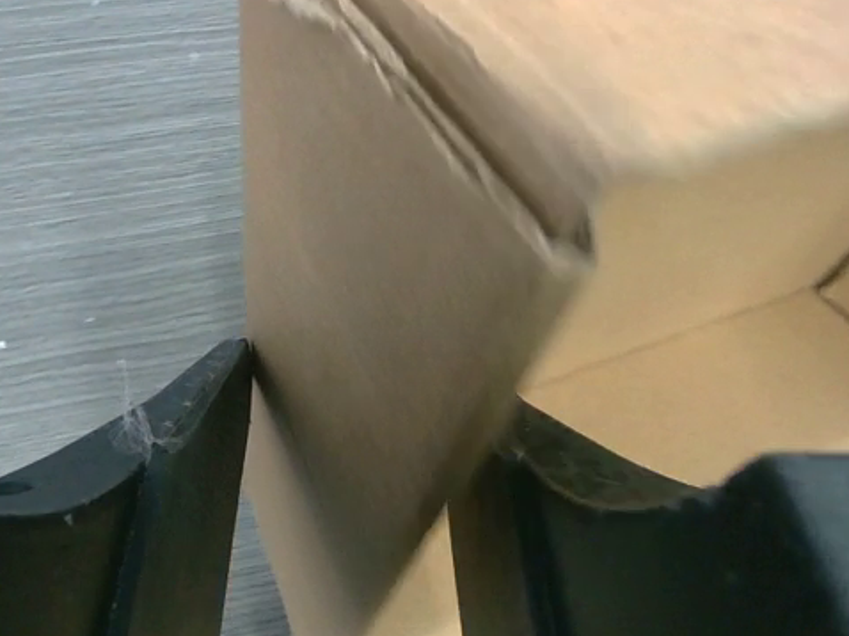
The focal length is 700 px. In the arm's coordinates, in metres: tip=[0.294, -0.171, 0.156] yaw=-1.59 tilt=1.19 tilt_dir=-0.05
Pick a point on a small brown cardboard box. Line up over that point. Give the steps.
Small brown cardboard box: at (581, 95)
Going straight down, the gripper lands at: (337, 354)
Gap right in the picture ≈ 0.018 m
Gap up in the picture ≈ 0.011 m
Picture right, in the arm's axes = (cos(yaw), sin(yaw)) = (cos(-1.59), sin(-1.59)) = (-0.019, -1.000)
Picture up, in the arm's axes = (-sin(yaw), cos(yaw)) = (1.000, -0.019)
Move = gap right * picture right + gap up * picture up = 0.018 * (-0.019, -1.000) + 0.011 * (1.000, -0.019) = (0.011, -0.018) m
Target = tip + move = (0.294, -0.171) + (0.011, -0.018) = (0.305, -0.189) m
Length of the move = sqrt(0.011^2 + (-0.018)^2) = 0.021 m
Lined up to begin with (within 0.02 m)? 0.021 >= 0.02, so no
